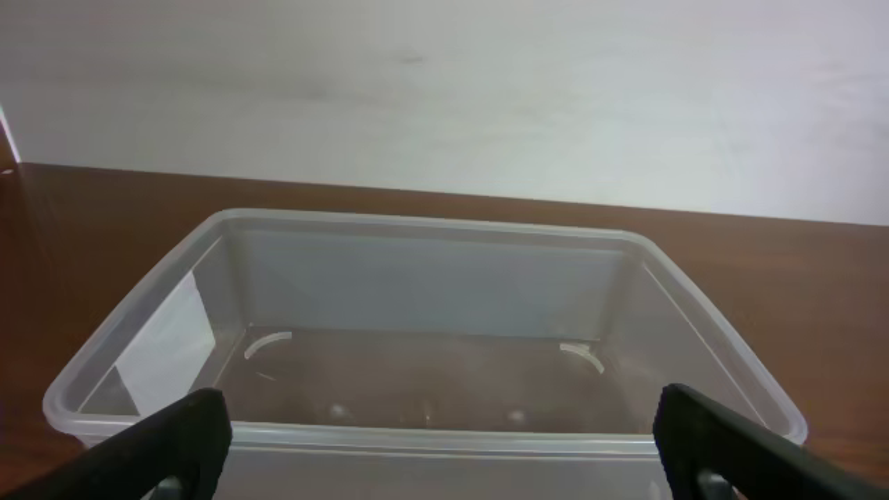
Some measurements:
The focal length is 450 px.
Depth estimate for the container at (439, 356), please.
A) 356 mm
B) 507 mm
Answer: A)
How far must the jaws travel forward to reach the level of the white label at (161, 360)?
A) 235 mm
B) 82 mm
C) 166 mm
D) 117 mm
Answer: D)
Based on this wrist cam shot, is the white label at (161, 360) left of where the TCP is now?
A) No
B) Yes
Answer: B)
The gripper needs to line up with the container at (439, 356); what side-to-side move does that take?
Answer: 5 mm to the left
